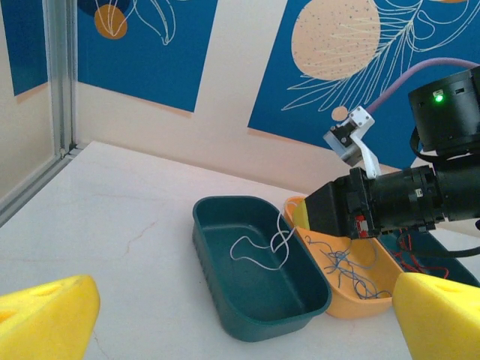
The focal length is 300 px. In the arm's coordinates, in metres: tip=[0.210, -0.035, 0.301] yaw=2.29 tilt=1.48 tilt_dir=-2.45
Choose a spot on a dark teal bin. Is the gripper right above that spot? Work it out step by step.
Dark teal bin: at (262, 304)
Going straight down, the gripper lands: below the picture
Offset right in the picture: about 0.115 m
Offset up in the picture: about 0.220 m
Picture right, in the arm's axes = (cos(yaw), sin(yaw)) = (cos(2.29), sin(2.29)) = (-0.659, 0.752)
Picture up, in the arm's axes = (-sin(yaw), cos(yaw)) = (-0.752, -0.659)
Move = offset right * picture right + offset up * picture up = 0.115 * (-0.659, 0.752) + 0.220 * (-0.752, -0.659) = (-0.241, -0.058) m
New position = tip + move = (0.210, -0.035) + (-0.241, -0.058) = (-0.031, -0.093) m
Distance to move = sqrt((-0.241)^2 + (-0.058)^2) = 0.248 m
Lined up (within 0.02 m)? 0.248 >= 0.02, so no
